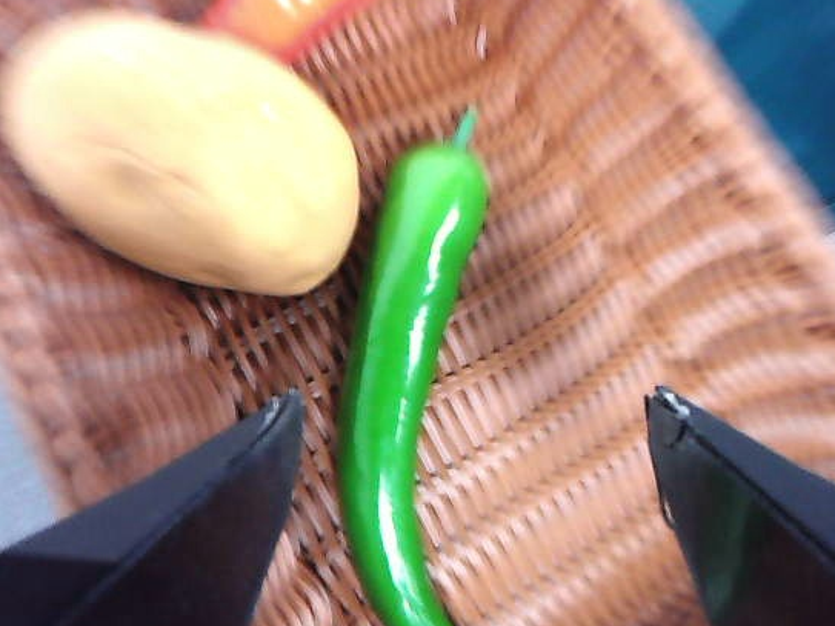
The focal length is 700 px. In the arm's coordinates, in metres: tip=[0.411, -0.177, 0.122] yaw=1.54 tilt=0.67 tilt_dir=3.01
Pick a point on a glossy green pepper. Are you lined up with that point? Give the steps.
Glossy green pepper: at (406, 365)
Going straight down, the gripper lands at: (454, 446)
Offset right in the image ≈ -0.015 m
Offset up in the image ≈ 0.022 m
Image right, in the arm's axes = (cos(yaw), sin(yaw)) = (cos(1.54), sin(1.54)) = (0.031, 1.000)
Image up, in the arm's axes = (-sin(yaw), cos(yaw)) = (-1.000, 0.031)
Move = offset right × image right + offset up × image up = -0.015 × (0.031, 1.000) + 0.022 × (-1.000, 0.031) = (-0.022, -0.014) m
New position = tip + move = (0.411, -0.177) + (-0.022, -0.014) = (0.389, -0.191) m
Distance to move = √((-0.022)² + (-0.014)²) = 0.026 m
Lined up (within 0.02 m)? 0.026 ≥ 0.02, so no
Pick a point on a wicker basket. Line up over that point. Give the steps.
Wicker basket: at (620, 288)
Going straight down, the gripper lands at: (454, 446)
Offset right in the image ≈ 0.058 m
Offset up in the image ≈ 0.054 m
Image right, in the arm's axes = (cos(yaw), sin(yaw)) = (cos(1.54), sin(1.54)) = (0.031, 1.000)
Image up, in the arm's axes = (-sin(yaw), cos(yaw)) = (-1.000, 0.031)
Move = offset right × image right + offset up × image up = 0.058 × (0.031, 1.000) + 0.054 × (-1.000, 0.031) = (-0.052, 0.060) m
New position = tip + move = (0.411, -0.177) + (-0.052, 0.060) = (0.359, -0.117) m
Distance to move = √((-0.052)² + 0.060²) = 0.079 m
Already lined up (within 0.02 m)? 0.079 ≥ 0.02, so no
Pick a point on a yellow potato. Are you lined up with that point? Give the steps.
Yellow potato: at (176, 156)
Going straight down, the gripper lands at: (454, 446)
Offset right in the image ≈ -0.074 m
Offset up in the image ≈ 0.068 m
Image right, in the arm's axes = (cos(yaw), sin(yaw)) = (cos(1.54), sin(1.54)) = (0.031, 1.000)
Image up, in the arm's axes = (-sin(yaw), cos(yaw)) = (-1.000, 0.031)
Move = offset right × image right + offset up × image up = -0.074 × (0.031, 1.000) + 0.068 × (-1.000, 0.031) = (-0.070, -0.072) m
New position = tip + move = (0.411, -0.177) + (-0.070, -0.072) = (0.341, -0.249) m
Distance to move = √((-0.070)² + (-0.072)²) = 0.100 m
Lined up (within 0.02 m)? 0.100 ≥ 0.02, so no
